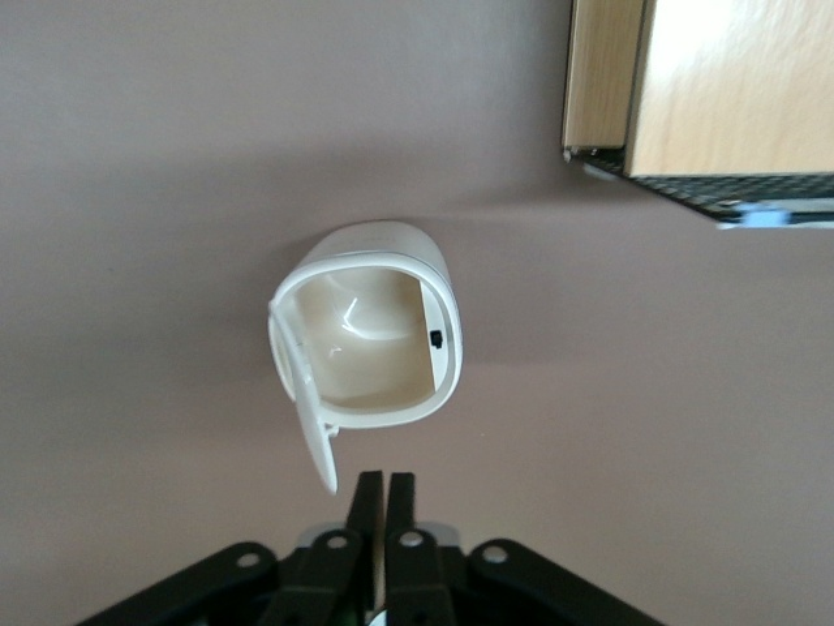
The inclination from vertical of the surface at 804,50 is 84 degrees.
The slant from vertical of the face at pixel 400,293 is 81 degrees.
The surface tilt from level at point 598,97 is 89 degrees.
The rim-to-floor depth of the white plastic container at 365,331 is 14 cm.
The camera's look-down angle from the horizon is 67 degrees.
